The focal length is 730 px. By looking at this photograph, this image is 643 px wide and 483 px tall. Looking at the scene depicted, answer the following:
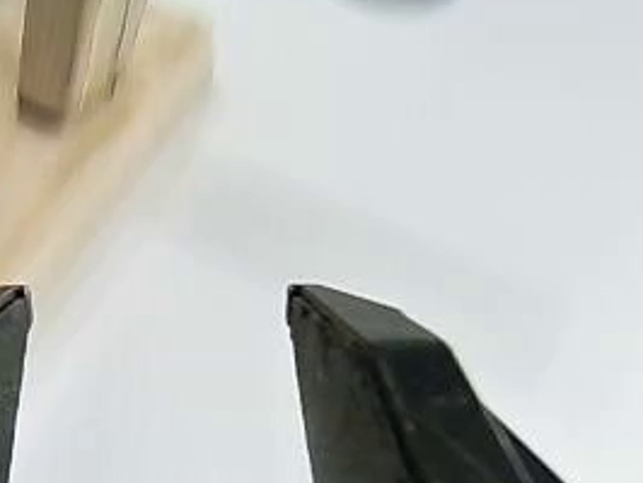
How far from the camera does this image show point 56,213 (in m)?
0.180

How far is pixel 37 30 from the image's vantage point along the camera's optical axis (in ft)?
0.570

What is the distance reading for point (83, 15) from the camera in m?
0.167

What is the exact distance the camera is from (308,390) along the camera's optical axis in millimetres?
94

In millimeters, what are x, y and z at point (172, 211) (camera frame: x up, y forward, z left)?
(9, 219, 45)

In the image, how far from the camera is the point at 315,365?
3.51 inches

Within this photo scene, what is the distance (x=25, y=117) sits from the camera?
19.5 centimetres

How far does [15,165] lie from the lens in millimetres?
185

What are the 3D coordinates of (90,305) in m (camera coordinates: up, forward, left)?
(-0.018, 0.195, 0.063)

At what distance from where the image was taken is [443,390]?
0.072 metres

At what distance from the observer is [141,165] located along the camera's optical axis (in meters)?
0.226
